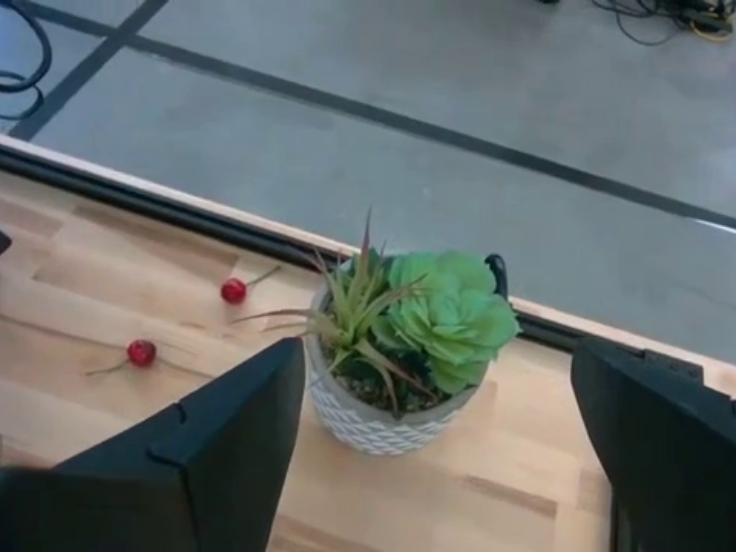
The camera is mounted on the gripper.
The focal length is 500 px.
Tell me how far into the scene the surface at <181, 141> sits, measured from the camera.
[1] 0.6 m
[2] 2.8 m
[3] 1.0 m
[4] 1.7 m

4

nearer the camera? the surface at <624, 112> or the surface at <78, 416>
[1] the surface at <78, 416>
[2] the surface at <624, 112>

1

Find the distance between the surface at <134, 37> and the surface at <459, 267>.
[1] 4.1 m
[2] 2.1 m
[3] 1.0 m
[4] 0.5 m

2

Which is closest to the camera between the surface at <661, 422> and the surface at <134, 37>?
[1] the surface at <661, 422>
[2] the surface at <134, 37>

1

Tell me if the surface at <715, 144> is farther away than the surface at <459, 267>.
[1] No
[2] Yes

2

dist the surface at <661, 422> to the surface at <78, 416>?
[1] 0.7 m
[2] 1.0 m
[3] 0.5 m
[4] 0.3 m

3

